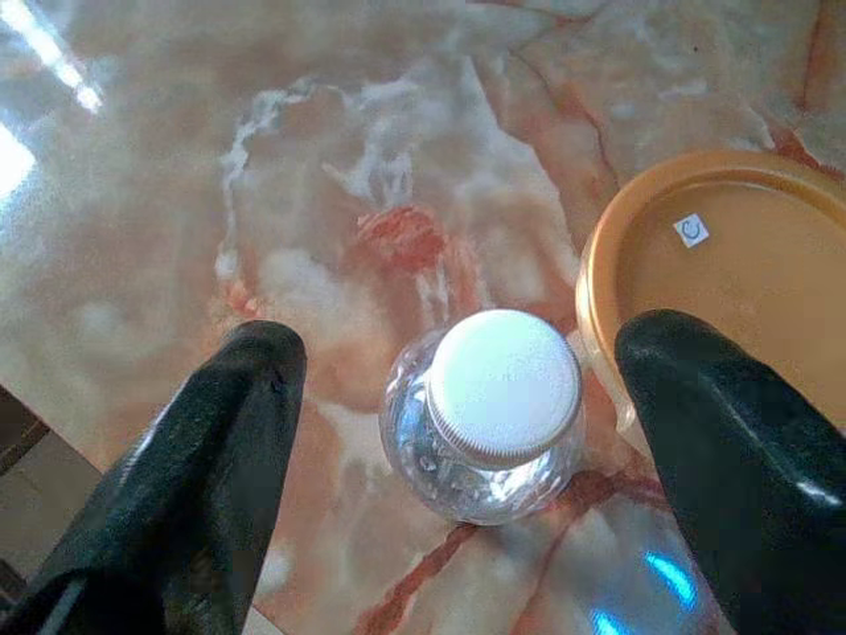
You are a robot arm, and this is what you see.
direct distance the bottle at column 480, row 420–the white cap at column 504, row 386 = 0.8 cm
the white cap est. width = 3.0 cm
the bottle depth = 10.2 cm
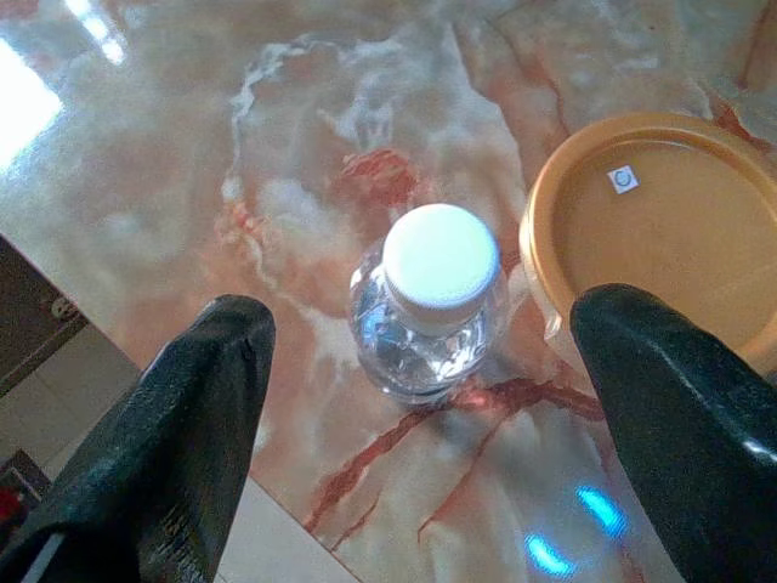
direct distance the bottle at column 427, row 286–the white cap at column 441, row 252 = 1.0 cm
the bottle depth = 12.4 cm
